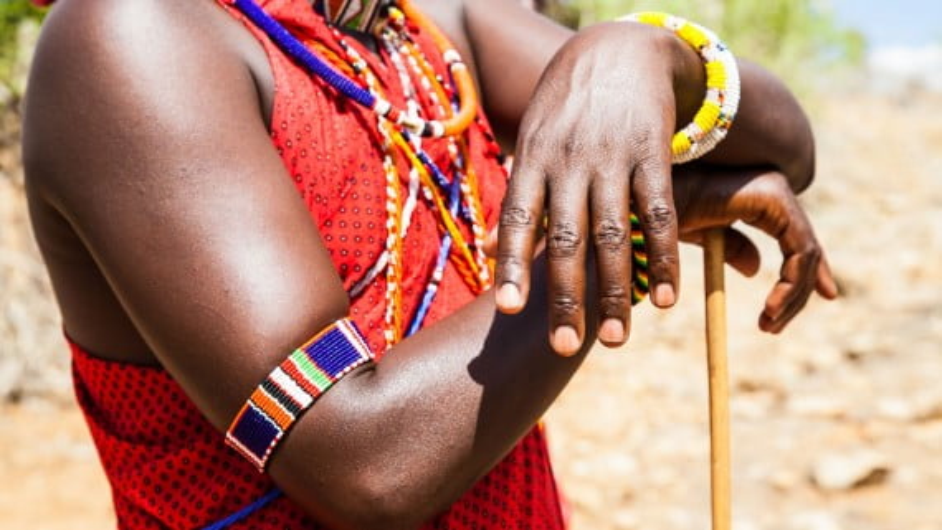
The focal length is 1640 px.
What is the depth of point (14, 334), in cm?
282.4
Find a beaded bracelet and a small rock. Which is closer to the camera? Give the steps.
Beaded bracelet: pixel (714, 83), depth ≈ 84.5 cm
Small rock: pixel (850, 469), depth ≈ 204.1 cm
Compare the depths: 84.5 < 204.1
Closer: beaded bracelet
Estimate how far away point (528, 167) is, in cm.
72.9
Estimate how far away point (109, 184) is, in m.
0.74
